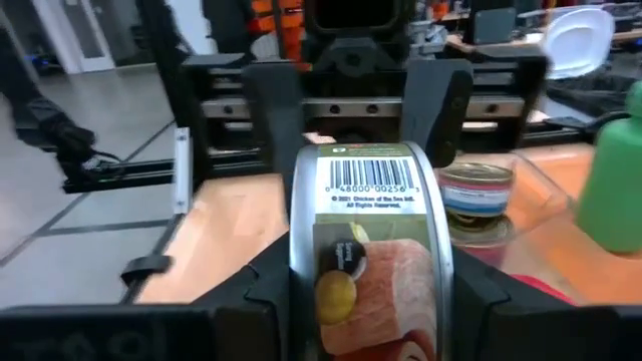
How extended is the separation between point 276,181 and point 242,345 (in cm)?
55.7

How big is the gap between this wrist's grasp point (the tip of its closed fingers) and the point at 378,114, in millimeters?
83

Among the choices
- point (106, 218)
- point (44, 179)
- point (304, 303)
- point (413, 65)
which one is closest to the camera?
point (304, 303)

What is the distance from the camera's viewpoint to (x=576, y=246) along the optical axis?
0.367 metres

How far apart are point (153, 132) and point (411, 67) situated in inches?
144.78

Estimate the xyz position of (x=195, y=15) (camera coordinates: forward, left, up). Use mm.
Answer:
(4615, 1856, 2413)

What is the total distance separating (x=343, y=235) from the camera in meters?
0.075

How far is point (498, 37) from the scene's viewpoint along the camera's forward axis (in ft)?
6.412

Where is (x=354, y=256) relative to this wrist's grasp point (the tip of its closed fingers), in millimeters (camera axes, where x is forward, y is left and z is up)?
(-36, 4, 2)

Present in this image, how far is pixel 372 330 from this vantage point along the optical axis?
0.069m

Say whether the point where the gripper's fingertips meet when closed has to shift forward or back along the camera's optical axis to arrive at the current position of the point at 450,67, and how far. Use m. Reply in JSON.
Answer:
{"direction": "forward", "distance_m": 0.031}

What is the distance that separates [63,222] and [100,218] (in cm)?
25.2

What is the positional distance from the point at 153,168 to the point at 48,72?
6.333 metres

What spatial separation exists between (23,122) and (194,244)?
39.7 cm

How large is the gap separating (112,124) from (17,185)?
122.4 centimetres

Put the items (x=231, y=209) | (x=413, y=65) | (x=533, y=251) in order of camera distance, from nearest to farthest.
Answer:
(x=413, y=65) → (x=533, y=251) → (x=231, y=209)

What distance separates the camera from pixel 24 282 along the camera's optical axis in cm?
169.0

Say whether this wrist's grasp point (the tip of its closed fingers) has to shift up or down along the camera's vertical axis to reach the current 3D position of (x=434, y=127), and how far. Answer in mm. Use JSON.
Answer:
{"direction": "up", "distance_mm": 44}

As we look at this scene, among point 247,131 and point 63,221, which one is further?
point 63,221

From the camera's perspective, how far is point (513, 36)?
1990mm

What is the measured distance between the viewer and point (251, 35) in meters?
2.706

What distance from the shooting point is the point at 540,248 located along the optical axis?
0.377 meters

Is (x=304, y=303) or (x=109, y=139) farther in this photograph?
(x=109, y=139)

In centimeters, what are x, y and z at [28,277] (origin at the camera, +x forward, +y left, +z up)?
(172.6, 159.5, -50.9)

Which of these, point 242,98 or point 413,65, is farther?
point 242,98

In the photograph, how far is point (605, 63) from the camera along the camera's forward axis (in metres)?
1.988

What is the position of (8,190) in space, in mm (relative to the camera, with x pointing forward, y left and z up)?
(2633, 2596, -58)
